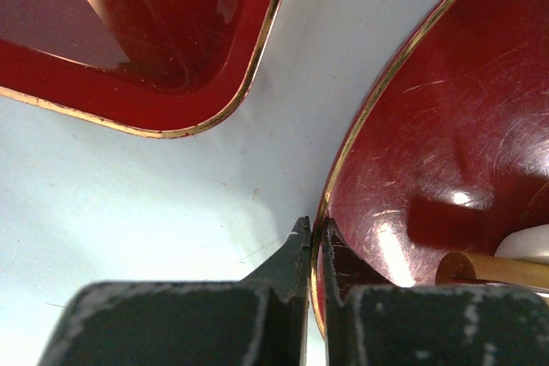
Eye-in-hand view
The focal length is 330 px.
(1) Determine the axial distance between the fingertips and the round red plate at 484,99.
Solution: 1.3 inches.
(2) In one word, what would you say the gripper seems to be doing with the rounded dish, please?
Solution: Grasping
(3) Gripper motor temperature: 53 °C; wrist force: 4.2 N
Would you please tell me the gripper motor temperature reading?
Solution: The gripper motor temperature is 53 °C.
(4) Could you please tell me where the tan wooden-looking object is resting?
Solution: It is resting in the round red dish, next to a white object.
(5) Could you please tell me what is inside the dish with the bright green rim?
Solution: The rim is gold, not green.
